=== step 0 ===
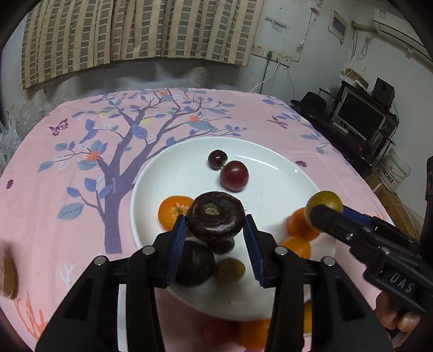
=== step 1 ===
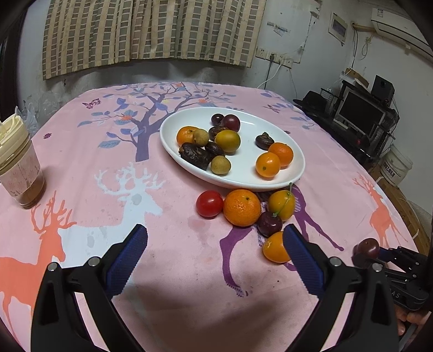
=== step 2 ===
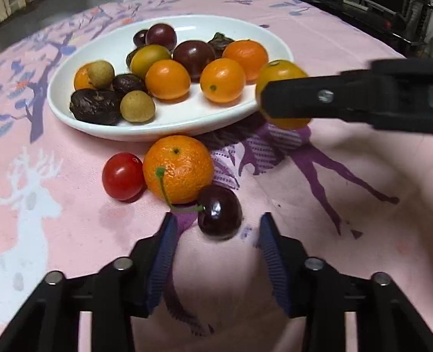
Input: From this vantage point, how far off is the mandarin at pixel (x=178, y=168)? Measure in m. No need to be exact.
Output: 0.13 m.
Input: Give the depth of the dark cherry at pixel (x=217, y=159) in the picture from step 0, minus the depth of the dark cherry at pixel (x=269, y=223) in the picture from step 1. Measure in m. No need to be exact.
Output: 0.07 m.
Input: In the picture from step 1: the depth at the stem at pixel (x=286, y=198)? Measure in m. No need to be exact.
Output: 0.18 m.
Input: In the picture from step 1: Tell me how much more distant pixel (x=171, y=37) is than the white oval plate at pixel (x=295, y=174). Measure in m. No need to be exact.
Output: 0.44 m.
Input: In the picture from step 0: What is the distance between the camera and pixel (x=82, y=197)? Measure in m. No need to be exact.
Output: 0.17 m.
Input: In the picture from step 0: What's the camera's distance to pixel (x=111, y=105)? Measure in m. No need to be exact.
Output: 0.36 m.
